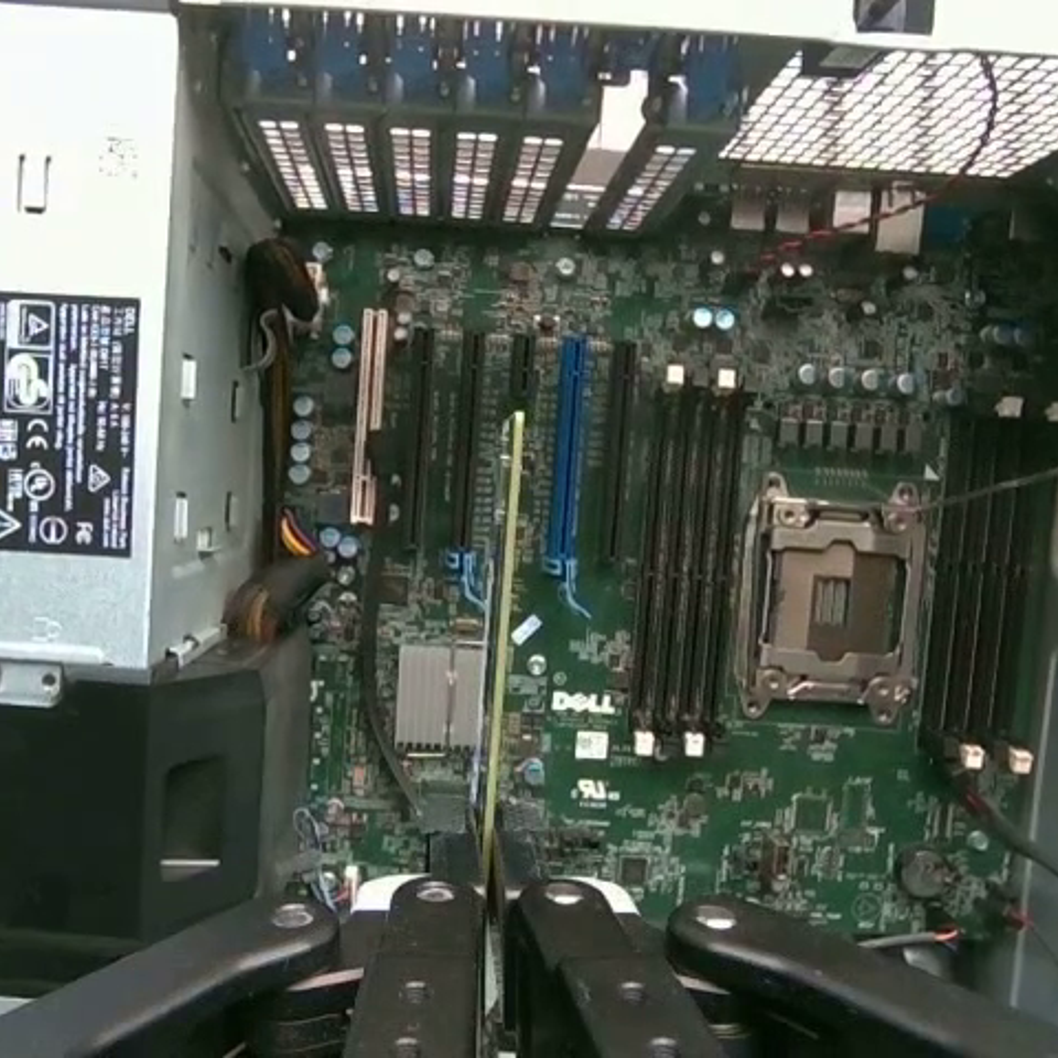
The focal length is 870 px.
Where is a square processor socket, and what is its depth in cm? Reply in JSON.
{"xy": [834, 571], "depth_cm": 36.1}
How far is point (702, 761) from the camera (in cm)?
36.9
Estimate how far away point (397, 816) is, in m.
0.371
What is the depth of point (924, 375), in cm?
35.9
